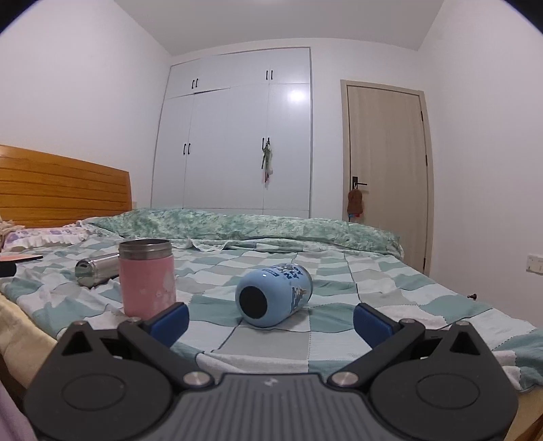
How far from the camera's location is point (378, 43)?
200.1 cm

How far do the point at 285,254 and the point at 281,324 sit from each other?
69.8 cm

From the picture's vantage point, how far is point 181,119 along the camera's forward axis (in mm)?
2443

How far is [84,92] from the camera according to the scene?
1354mm

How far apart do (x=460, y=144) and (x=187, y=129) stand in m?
2.670

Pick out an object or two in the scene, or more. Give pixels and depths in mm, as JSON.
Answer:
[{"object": "light blue cup", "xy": [274, 295], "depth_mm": 321}, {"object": "door", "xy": [387, 173], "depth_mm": 2154}, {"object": "white wardrobe", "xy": [234, 136], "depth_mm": 2357}]

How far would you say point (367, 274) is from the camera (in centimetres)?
63.5

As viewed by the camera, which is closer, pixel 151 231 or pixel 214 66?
pixel 151 231

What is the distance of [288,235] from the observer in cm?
112.9

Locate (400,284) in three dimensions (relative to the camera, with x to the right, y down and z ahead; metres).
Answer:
(0.288, 0.088, 0.512)

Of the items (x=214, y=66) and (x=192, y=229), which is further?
(x=214, y=66)

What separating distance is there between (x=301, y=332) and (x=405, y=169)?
7.704 feet

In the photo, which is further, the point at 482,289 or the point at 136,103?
the point at 136,103

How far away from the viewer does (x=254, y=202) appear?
2.376 meters

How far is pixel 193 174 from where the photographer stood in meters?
2.464

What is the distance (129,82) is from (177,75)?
765 millimetres

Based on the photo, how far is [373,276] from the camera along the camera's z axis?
0.618 m

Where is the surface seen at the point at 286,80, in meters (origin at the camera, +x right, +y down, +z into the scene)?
(0.144, -1.715, 2.223)
